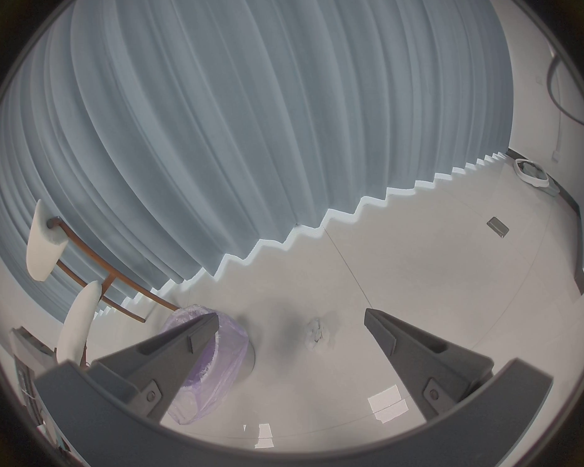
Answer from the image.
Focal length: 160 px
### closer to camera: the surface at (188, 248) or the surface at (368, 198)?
the surface at (188, 248)

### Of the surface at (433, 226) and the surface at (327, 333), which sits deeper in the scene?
the surface at (433, 226)

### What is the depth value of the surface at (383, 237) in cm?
66.2 cm

